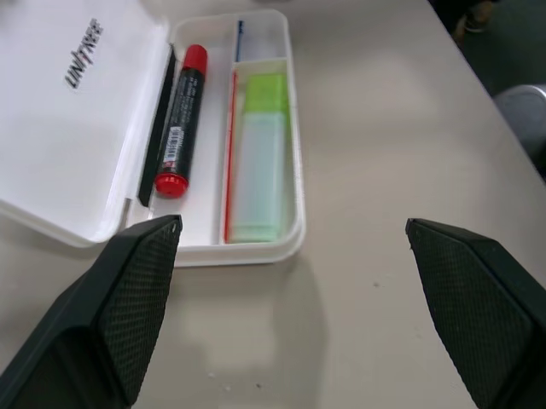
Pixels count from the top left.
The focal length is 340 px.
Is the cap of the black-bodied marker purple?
No, the cap of the black-bodied marker is red.

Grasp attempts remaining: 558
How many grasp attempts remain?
558 grasp attempts

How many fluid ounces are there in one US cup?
8 fluid ounces

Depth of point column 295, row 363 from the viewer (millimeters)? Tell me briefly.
Maybe 139 mm.

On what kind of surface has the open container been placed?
It has been placed on a smooth, pale tabletop.

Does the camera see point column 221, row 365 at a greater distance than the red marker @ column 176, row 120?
Nope

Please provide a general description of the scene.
An open white case lies on a pale surface and holds a black marker with red ends, a light green item with a brighter green top, and a thin red item. Two dark gripper fingers extend into view from the lower left and lower right.

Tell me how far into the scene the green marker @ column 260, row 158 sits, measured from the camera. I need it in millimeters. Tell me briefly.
187 mm.

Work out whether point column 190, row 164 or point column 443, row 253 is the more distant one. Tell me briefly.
Point column 190, row 164 is further away.

